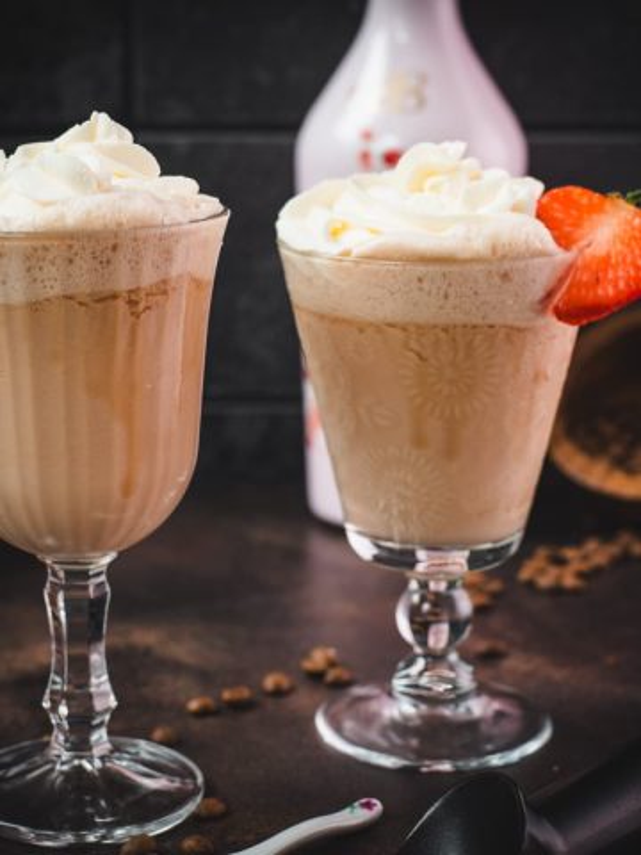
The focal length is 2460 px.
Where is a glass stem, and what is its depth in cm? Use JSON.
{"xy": [79, 656], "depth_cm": 68.0}
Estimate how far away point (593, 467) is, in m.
0.923
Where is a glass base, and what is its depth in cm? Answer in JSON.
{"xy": [433, 729], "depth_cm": 73.6}
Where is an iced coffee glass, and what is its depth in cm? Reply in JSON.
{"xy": [433, 474], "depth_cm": 69.9}
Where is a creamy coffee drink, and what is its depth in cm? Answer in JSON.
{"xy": [428, 344], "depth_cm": 68.0}
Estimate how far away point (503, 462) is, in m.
0.702
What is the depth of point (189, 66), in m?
0.964
